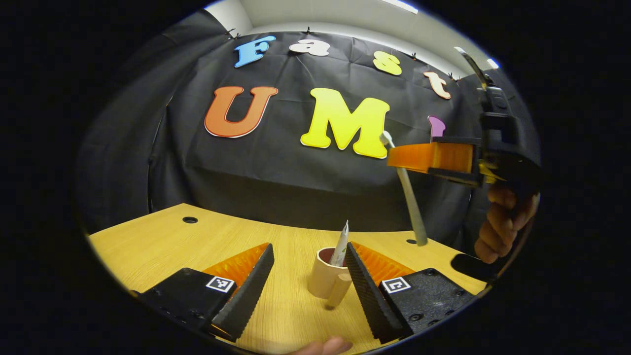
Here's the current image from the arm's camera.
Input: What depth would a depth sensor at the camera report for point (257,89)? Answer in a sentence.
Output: Point (257,89) sits 22.0in from the camera.
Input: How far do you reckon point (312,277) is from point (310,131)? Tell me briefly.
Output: Straight-line distance, point (312,277) to point (310,131): 20.8in.
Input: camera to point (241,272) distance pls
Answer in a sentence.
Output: From the viewpoint of this photo, point (241,272) is 3.4in away.
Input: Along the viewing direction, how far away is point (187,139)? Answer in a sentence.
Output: In this image, the depth of point (187,139) is roughly 19.0in.
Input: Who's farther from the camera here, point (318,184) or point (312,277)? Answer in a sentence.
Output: Seen from the camera, of point (318,184) and point (312,277) the further one is point (318,184).
